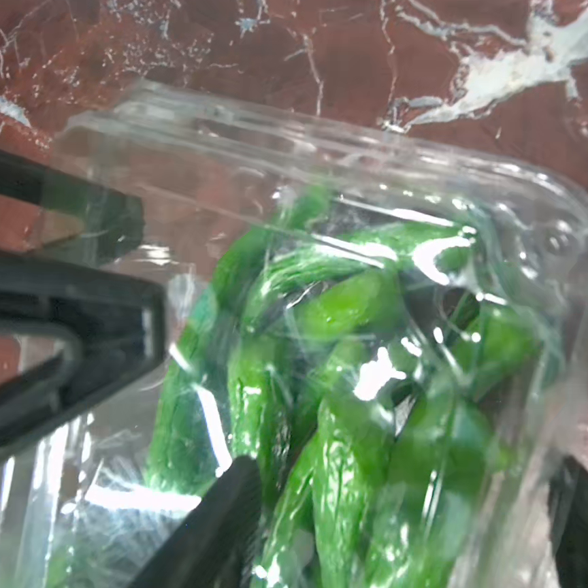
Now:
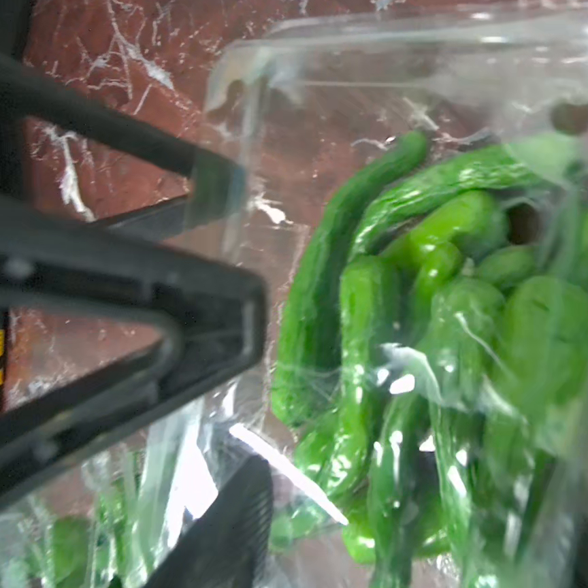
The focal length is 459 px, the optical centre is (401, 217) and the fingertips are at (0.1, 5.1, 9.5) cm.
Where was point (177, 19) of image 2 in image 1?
[26, 47]
